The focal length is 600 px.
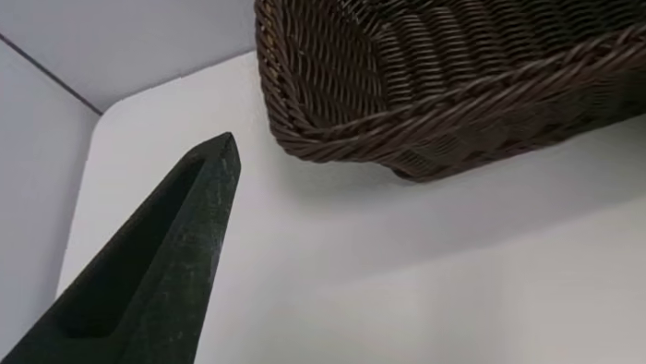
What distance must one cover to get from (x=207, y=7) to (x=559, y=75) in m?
0.301

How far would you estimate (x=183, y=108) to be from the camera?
0.490 meters

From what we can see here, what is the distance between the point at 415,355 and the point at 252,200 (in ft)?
0.524

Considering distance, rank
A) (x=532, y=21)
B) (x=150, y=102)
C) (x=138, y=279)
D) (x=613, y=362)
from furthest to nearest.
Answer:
1. (x=150, y=102)
2. (x=532, y=21)
3. (x=613, y=362)
4. (x=138, y=279)

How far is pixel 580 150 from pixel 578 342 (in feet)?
0.353

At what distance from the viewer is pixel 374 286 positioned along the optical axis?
33.1 centimetres

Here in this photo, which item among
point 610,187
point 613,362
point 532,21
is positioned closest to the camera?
point 613,362

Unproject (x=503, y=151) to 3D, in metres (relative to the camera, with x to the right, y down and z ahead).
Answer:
(0.101, -0.017, 0.320)

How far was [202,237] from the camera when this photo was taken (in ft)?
0.345

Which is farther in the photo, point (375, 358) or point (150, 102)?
point (150, 102)

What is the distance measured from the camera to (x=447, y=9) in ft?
1.295

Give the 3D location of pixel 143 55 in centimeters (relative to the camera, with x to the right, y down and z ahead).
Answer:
(-13.9, -10.0, 49.4)

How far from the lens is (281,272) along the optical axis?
36.5 cm

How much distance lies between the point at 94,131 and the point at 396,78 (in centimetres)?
27.5

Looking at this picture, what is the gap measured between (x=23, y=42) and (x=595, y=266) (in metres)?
0.436

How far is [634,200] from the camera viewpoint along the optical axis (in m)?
0.284

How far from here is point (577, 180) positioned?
30.4 centimetres

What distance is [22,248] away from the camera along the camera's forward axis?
0.444 m

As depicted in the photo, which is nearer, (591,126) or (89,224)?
(591,126)

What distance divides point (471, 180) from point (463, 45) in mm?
93

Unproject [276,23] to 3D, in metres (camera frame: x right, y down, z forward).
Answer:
(-0.023, -0.082, 0.315)

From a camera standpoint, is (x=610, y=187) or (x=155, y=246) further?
(x=610, y=187)

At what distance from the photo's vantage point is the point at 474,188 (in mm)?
331
